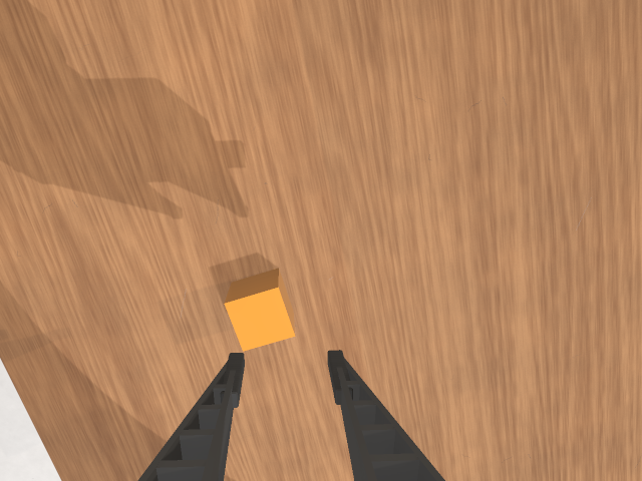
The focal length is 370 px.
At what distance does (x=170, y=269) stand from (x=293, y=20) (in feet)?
0.611

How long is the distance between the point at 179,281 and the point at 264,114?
134 millimetres

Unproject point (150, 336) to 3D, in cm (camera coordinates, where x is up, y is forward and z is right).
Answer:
(-7.4, 27.6, -13.2)

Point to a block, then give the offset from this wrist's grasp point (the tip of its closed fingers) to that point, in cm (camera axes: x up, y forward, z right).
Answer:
[260, 310], offset (0.5, 7.9, -2.5)

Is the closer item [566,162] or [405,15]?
[405,15]

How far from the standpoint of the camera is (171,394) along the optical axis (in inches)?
11.46

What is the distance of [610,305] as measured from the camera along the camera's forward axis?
309mm

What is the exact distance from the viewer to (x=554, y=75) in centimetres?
25.7

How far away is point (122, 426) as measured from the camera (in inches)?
11.59

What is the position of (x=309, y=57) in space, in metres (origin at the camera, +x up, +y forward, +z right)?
(0.117, 0.237, -0.008)

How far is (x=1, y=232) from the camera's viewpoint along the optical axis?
24.3 cm

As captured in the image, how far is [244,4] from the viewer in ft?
0.738

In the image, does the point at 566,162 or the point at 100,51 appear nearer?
the point at 100,51

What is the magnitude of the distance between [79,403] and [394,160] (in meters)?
0.310

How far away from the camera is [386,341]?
0.298 meters

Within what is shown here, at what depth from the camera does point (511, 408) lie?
1.072ft

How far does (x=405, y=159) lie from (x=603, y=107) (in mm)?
134
